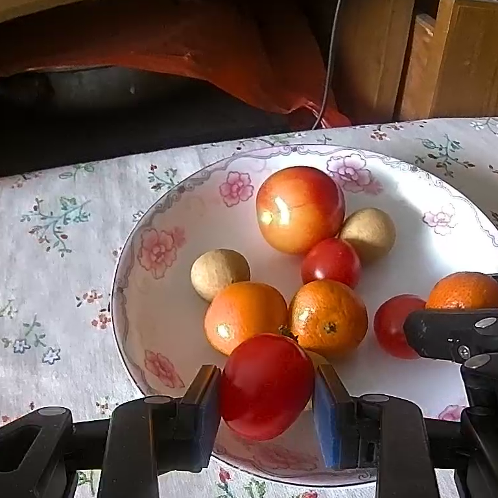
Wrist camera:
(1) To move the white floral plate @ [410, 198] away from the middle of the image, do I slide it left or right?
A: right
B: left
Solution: A
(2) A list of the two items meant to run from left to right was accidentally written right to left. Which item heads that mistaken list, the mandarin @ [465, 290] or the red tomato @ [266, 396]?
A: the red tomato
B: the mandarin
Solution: B
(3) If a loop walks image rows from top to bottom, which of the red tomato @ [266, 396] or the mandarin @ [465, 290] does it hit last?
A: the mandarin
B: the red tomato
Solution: B
